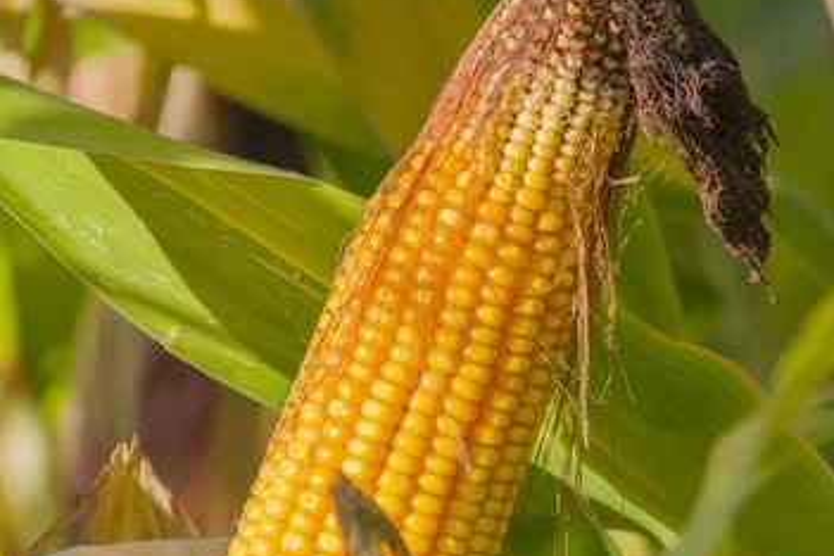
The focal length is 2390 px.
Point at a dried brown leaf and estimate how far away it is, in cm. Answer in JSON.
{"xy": [117, 509], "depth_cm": 57.7}
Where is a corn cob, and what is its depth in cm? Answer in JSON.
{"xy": [443, 340], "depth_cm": 49.2}
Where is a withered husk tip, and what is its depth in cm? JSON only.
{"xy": [683, 67], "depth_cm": 46.9}
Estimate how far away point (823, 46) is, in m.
0.80
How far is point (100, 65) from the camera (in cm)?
76.3
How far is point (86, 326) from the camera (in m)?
0.75
